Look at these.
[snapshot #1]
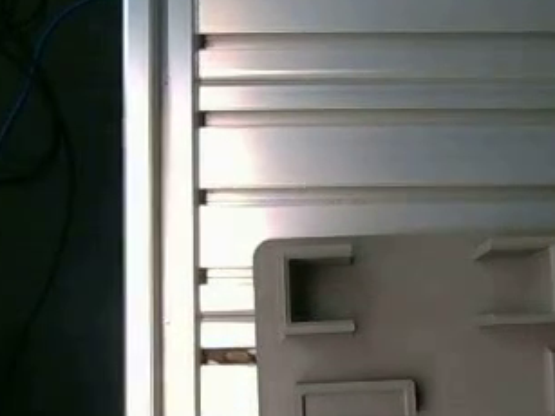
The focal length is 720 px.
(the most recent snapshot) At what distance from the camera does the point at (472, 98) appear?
36.8 centimeters
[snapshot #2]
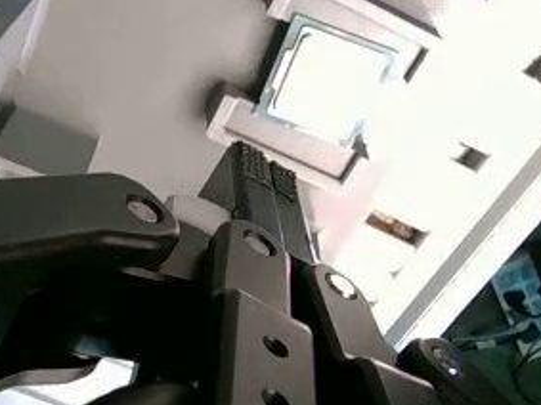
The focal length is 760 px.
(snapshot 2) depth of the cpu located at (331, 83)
26.6 centimeters
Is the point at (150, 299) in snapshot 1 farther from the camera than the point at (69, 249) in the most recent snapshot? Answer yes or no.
Yes
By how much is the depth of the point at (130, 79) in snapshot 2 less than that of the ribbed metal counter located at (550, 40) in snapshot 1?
9.6 centimeters
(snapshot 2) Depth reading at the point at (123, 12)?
26.2 centimeters
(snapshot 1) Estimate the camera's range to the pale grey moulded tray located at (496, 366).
33.5 centimeters
